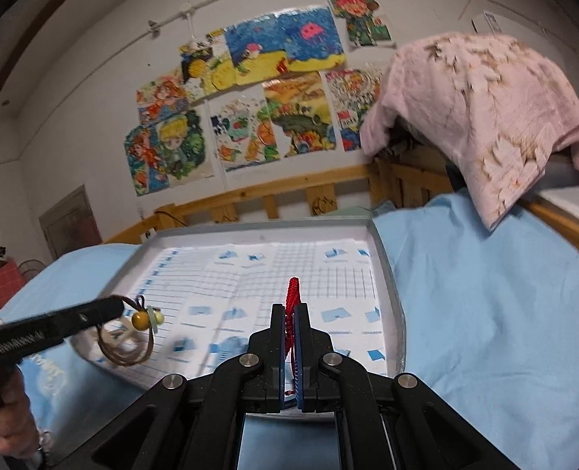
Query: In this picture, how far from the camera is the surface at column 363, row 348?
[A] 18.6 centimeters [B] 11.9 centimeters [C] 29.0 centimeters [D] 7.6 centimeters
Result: A
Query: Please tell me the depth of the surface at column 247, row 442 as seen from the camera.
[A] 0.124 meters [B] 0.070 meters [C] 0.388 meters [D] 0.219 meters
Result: A
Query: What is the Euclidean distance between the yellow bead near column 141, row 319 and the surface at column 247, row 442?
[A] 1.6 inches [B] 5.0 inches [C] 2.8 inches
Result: B
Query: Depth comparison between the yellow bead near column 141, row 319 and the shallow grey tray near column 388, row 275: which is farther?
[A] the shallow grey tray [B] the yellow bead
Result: A
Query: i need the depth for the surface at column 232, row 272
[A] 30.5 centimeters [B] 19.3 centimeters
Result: A
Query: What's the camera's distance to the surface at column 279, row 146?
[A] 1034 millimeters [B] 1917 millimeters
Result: A
